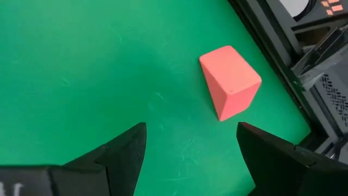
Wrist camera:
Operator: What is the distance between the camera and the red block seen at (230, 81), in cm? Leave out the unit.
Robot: 12.7
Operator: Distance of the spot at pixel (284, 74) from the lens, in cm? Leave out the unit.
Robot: 14.7
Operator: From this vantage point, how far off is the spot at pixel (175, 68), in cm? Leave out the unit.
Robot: 13.6
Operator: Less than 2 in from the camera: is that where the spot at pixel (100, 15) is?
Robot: no
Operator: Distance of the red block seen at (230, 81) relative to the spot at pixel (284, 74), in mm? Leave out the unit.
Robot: 57
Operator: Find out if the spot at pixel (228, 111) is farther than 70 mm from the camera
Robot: yes
